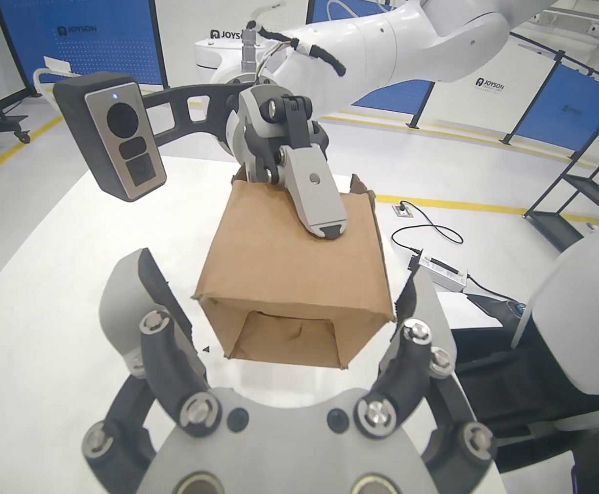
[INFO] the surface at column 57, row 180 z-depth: 52.0 inches
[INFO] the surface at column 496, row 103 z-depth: 114.8 inches
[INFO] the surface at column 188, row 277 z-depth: 12.5 inches
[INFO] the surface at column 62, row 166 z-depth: 56.1 inches
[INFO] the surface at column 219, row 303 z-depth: 3.6 inches
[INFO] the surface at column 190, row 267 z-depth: 12.9 inches
